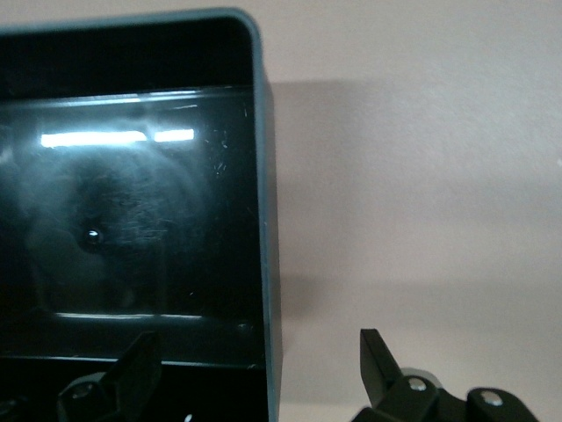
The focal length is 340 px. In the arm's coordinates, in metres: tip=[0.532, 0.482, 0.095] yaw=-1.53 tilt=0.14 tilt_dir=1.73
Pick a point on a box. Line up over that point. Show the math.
Box: pixel (139, 195)
Spot straight below the gripper: (264, 327)
Gap right in the picture ≈ -0.114 m
Gap up in the picture ≈ 0.061 m
Picture right, in the arm's axes = (cos(yaw), sin(yaw)) = (cos(-1.53), sin(-1.53)) = (0.041, -0.999)
Picture up, in the arm's axes = (-sin(yaw), cos(yaw)) = (0.999, 0.041)
Move = gap right × picture right + gap up × picture up = -0.114 × (0.041, -0.999) + 0.061 × (0.999, 0.041) = (0.056, 0.116) m
Goal = tip + move = (0.532, 0.482) + (0.056, 0.116) = (0.588, 0.598) m
Distance to move = √(0.056² + 0.116²) = 0.129 m
Lined up already (within 0.02 m)? 0.129 ≥ 0.02, so no
